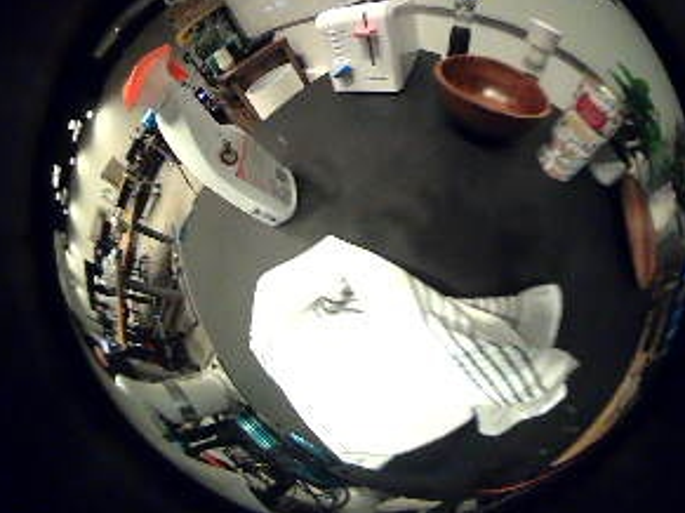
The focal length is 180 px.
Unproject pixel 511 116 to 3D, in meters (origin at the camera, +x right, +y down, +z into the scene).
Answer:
(0.181, -0.141, 0.092)

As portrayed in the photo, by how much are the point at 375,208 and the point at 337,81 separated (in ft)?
1.017

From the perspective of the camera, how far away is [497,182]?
171 mm

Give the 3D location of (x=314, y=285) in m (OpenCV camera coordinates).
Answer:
(-0.033, 0.035, 0.214)

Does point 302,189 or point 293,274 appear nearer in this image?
point 293,274

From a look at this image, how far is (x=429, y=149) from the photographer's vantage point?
8.26 inches

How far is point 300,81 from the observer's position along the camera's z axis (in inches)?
24.28

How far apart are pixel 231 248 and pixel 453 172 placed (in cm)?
38.6

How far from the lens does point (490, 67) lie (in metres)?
0.109

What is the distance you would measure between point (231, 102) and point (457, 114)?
1182 mm

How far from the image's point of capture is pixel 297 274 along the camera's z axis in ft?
0.749

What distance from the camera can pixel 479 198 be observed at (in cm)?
18.0

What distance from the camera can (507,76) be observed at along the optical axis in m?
0.102

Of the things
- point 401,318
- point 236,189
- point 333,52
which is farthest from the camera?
point 333,52

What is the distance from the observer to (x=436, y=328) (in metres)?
0.121

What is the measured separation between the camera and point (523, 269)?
0.493 feet

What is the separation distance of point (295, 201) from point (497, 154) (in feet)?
1.074

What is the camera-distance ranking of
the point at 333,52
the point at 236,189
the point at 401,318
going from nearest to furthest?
the point at 401,318 < the point at 236,189 < the point at 333,52

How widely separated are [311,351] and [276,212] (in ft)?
0.583

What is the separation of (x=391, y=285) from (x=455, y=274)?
0.089 meters

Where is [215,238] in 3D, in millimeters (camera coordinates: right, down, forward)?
(-261, -21, 328)

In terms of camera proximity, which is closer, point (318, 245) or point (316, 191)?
point (318, 245)

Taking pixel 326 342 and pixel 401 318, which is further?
pixel 326 342
